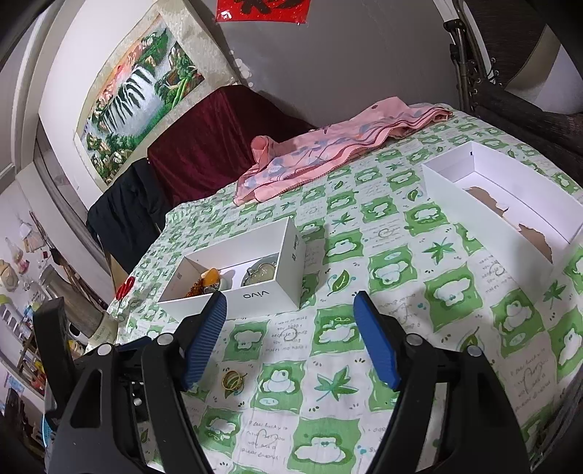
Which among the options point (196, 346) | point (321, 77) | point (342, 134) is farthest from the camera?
point (321, 77)

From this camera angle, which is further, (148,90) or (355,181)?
(148,90)

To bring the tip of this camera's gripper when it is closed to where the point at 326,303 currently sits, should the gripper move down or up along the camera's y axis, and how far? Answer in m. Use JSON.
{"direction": "down", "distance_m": 0.020}

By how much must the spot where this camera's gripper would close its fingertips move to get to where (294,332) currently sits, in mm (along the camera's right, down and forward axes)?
(3, 45, 55)

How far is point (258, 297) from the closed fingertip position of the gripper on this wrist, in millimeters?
78

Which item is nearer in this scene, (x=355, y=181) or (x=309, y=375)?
(x=309, y=375)

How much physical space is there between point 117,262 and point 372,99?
4.405ft

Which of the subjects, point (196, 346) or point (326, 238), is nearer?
point (196, 346)

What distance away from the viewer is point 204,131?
0.59 meters

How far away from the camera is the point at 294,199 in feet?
1.25

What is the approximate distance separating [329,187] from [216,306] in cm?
29.7

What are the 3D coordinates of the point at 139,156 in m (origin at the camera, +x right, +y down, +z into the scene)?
(-0.749, -0.411, 0.885)

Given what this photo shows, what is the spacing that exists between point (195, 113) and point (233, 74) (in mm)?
225

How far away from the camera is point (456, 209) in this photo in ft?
0.56

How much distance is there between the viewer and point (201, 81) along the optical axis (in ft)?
2.06

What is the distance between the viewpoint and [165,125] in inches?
30.06

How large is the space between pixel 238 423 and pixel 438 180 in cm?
28.5

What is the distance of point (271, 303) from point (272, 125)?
0.63 metres

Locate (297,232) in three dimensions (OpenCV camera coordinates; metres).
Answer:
(0.009, -0.008, 0.258)

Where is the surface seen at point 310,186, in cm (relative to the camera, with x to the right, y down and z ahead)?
(3.8, -9.5, 39.3)

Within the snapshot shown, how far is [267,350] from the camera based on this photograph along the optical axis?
0.592ft

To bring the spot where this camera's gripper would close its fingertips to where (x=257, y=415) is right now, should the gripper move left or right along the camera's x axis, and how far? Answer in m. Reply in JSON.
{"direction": "left", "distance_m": 0.026}

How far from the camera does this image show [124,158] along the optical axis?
91.1cm

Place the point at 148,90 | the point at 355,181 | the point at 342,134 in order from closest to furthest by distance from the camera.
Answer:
the point at 355,181 < the point at 342,134 < the point at 148,90

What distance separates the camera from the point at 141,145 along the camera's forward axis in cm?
84.0

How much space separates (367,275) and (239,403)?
0.523 feet

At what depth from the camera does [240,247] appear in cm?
28.9
